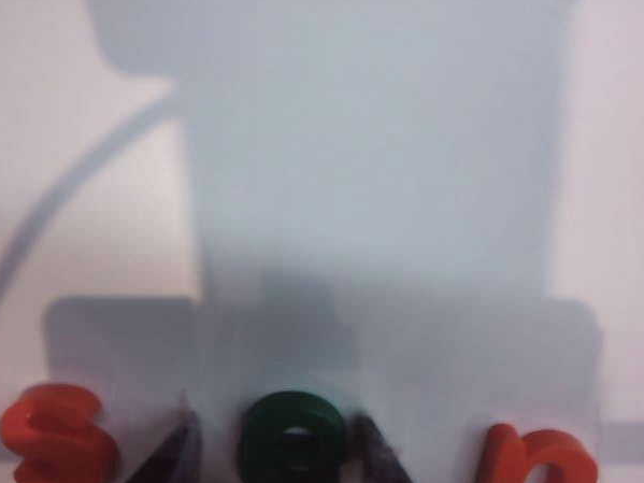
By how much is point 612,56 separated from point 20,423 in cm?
12.9

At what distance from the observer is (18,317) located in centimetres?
9.7

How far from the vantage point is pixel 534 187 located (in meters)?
0.090

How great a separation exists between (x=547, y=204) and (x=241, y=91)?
59 millimetres

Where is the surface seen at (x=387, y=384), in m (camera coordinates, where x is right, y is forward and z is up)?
(0.013, 0.100, -0.029)

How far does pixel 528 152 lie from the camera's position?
0.088m

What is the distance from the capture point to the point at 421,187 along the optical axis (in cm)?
9.0

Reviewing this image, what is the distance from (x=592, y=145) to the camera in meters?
0.088

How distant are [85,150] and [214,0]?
0.035 m

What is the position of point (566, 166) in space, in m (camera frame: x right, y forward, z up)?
(0.044, 0.089, 0.014)

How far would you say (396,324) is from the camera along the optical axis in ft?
0.318

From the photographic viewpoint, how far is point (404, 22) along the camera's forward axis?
3.24 inches

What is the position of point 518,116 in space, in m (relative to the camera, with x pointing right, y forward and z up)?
(0.035, 0.086, 0.022)

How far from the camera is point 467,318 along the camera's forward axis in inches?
3.80

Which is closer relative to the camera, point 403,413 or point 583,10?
point 583,10

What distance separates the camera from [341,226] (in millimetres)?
92

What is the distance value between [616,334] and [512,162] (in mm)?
41

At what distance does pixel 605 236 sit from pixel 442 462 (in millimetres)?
57

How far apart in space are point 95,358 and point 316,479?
0.051 metres
